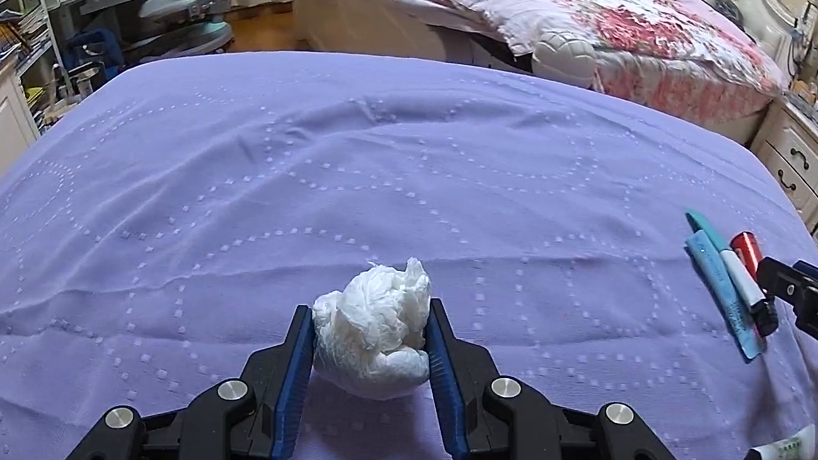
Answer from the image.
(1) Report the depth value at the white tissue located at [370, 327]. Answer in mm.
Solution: 97 millimeters
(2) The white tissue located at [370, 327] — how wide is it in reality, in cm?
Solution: 3.0 centimeters
